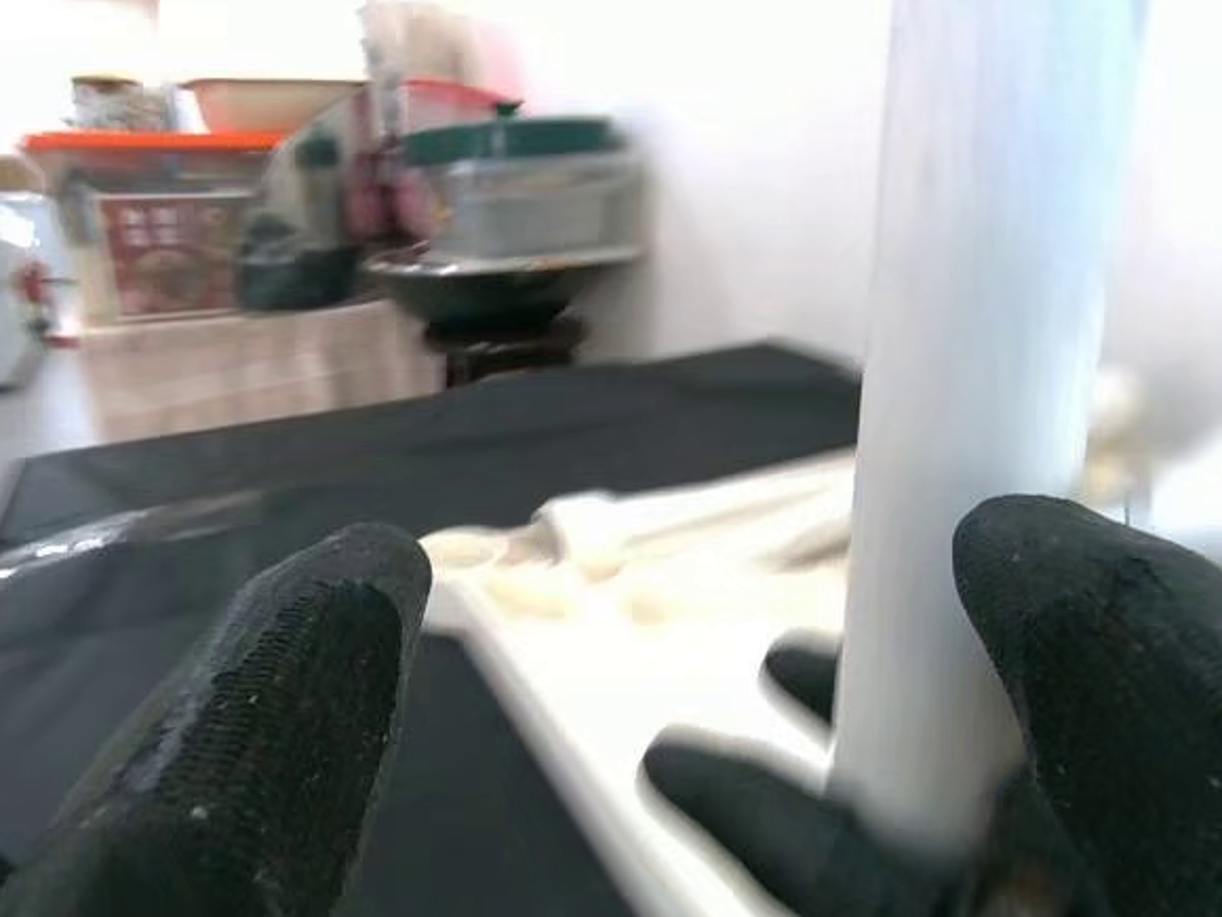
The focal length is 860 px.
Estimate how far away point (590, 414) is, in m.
0.833
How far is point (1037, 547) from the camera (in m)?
0.084
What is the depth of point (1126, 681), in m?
0.070
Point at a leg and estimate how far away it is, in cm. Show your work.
Pixel: (993, 355)
Endpoints: (865, 377), (1089, 396)
Apparent span = sqrt((1089 - 865)**2 + (396 - 377)**2) = 225 px
Actual span ~ 3.1 cm
Depth = focal length * actual span / apparent span = 860 * 3.1 / 225 = 11.8 cm
